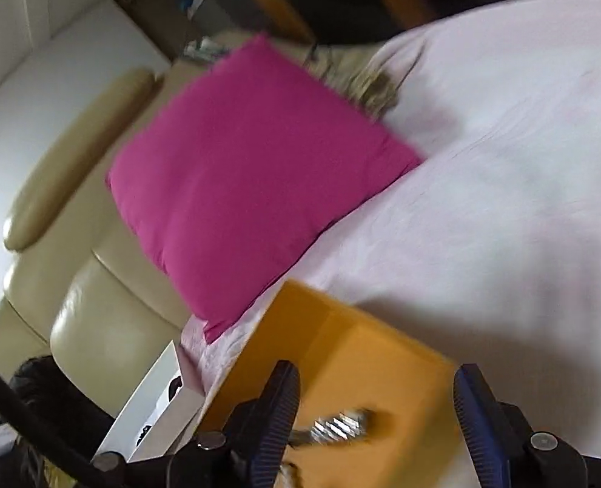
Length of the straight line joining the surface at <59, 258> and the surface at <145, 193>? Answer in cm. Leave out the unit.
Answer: 32.6
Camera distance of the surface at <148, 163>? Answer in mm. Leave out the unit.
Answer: 542
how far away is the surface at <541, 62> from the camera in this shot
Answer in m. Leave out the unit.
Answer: 0.355
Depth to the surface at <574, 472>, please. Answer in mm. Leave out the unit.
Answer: 49
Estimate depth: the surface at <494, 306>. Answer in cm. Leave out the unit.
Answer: 24.3
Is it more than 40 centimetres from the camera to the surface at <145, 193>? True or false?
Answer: True
